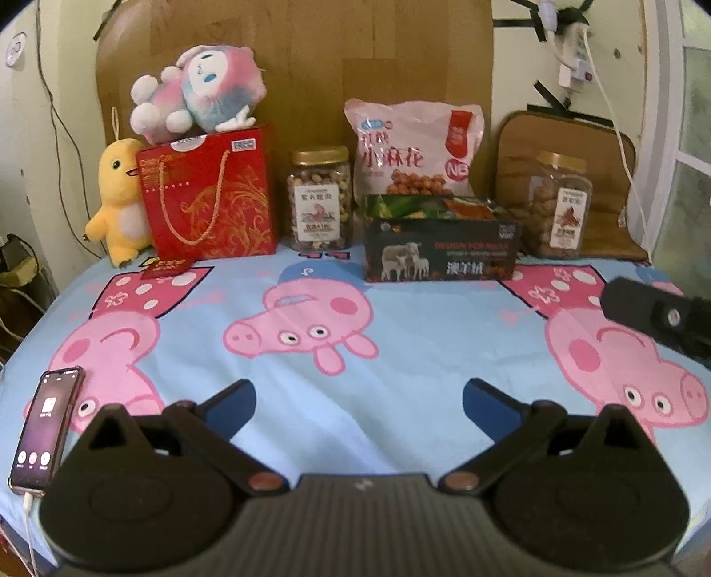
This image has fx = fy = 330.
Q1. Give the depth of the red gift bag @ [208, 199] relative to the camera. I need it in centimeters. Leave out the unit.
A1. 42.6

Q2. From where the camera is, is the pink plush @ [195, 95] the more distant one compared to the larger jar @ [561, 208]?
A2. no

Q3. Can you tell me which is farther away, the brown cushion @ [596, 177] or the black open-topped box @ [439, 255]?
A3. brown cushion

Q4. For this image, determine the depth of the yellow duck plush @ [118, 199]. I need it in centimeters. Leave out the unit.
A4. 40.6

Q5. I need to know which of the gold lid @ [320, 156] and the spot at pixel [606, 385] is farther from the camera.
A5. gold lid @ [320, 156]

